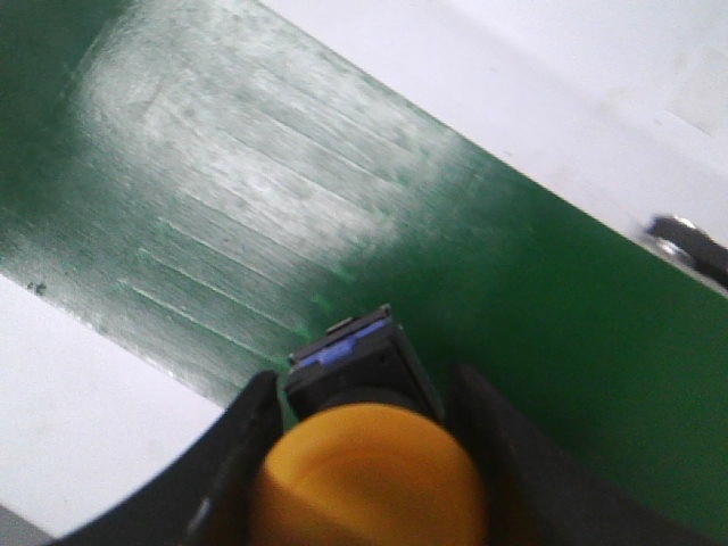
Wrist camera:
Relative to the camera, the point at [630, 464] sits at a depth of 23.2 cm.
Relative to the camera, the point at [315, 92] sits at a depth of 22.7 cm.
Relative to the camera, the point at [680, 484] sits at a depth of 23.2 cm.
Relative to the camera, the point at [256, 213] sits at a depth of 22.8 cm.
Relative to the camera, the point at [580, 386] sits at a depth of 23.1 cm.
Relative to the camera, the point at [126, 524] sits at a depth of 6.5 cm.
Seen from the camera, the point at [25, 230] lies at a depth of 22.8 cm.
